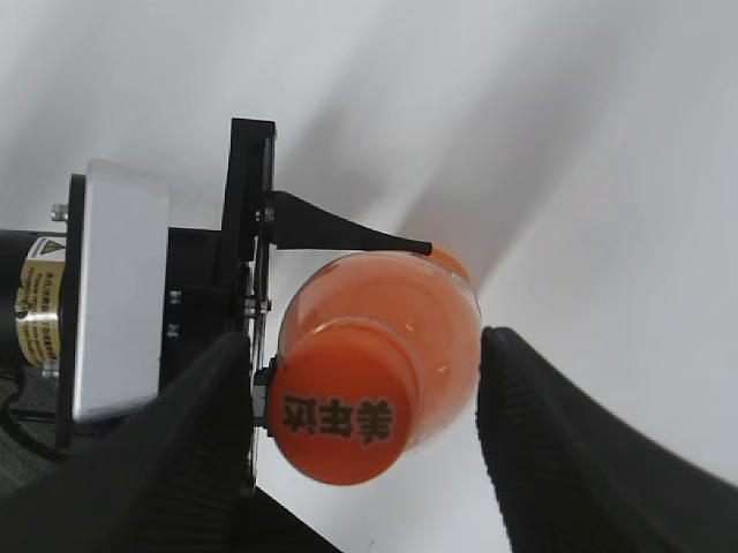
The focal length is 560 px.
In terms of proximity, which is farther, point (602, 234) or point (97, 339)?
point (602, 234)

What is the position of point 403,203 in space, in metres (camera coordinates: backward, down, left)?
(-0.355, -0.033, -0.020)

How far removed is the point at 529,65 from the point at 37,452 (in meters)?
0.337

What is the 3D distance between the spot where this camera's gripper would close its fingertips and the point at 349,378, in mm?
11

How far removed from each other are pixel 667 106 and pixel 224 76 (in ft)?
0.893

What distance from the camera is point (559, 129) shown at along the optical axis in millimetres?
337

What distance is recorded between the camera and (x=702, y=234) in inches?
12.76

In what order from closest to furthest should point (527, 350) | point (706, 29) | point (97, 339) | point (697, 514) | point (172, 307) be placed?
point (697, 514) → point (527, 350) → point (97, 339) → point (172, 307) → point (706, 29)

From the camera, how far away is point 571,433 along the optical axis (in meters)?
0.079

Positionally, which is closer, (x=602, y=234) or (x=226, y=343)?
(x=226, y=343)

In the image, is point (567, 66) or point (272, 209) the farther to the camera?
point (567, 66)

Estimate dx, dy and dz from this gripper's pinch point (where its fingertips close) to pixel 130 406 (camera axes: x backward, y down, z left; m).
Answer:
(-0.044, 0.018, 0.069)

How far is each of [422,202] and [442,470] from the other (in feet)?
0.552

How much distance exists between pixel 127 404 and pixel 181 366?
0.185 ft

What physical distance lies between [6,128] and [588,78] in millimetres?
394

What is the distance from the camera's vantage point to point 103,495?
0.066 m

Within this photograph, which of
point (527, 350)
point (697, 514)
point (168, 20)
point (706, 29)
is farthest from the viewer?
point (168, 20)

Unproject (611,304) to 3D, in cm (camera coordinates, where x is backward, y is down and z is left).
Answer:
(-33.4, 2.9, -14.1)

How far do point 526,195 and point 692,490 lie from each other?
0.289m

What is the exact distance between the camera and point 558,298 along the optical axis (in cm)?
33.9

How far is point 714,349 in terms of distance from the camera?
324mm

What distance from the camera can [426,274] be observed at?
0.551ft

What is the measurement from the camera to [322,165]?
0.364 metres

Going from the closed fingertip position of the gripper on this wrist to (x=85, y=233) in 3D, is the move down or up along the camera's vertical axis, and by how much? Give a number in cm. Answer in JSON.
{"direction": "up", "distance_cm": 3.2}

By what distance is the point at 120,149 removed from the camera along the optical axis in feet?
1.279

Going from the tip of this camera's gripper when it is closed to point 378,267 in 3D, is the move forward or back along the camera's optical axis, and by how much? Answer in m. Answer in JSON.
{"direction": "forward", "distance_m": 0.044}

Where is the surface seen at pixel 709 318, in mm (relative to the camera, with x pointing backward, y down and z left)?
(-324, 36, -192)
